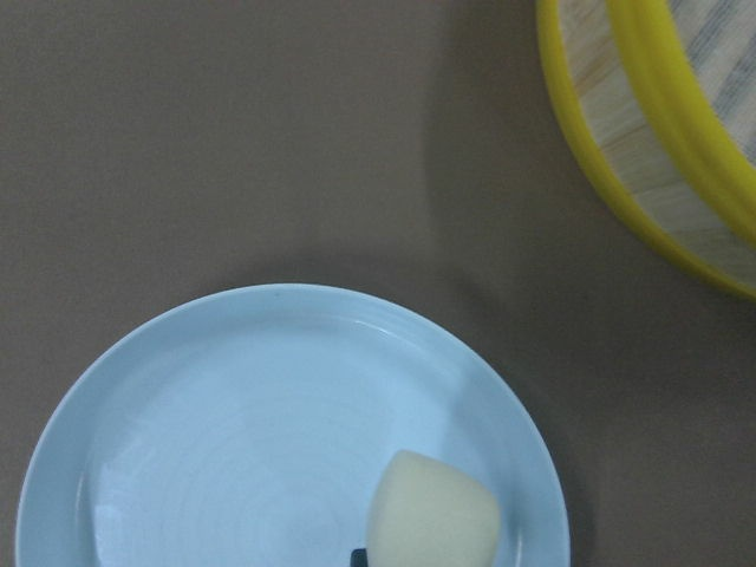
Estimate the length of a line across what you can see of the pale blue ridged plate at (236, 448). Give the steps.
Actual size: about 15.9 cm
Opposite edges: (46, 425), (534, 425)
Size in the image = 534 - 46 = 488 px
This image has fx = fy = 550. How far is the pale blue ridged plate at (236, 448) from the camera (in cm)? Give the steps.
Distance from the camera = focal length * actual size / size in the image = 550 * 15.9 / 488 = 17.9 cm
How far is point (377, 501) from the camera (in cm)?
15.4
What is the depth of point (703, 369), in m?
0.20
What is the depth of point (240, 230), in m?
0.20
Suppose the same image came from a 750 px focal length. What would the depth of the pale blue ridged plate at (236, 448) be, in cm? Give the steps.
Distance from the camera = focal length * actual size / size in the image = 750 * 15.9 / 488 = 24.4 cm
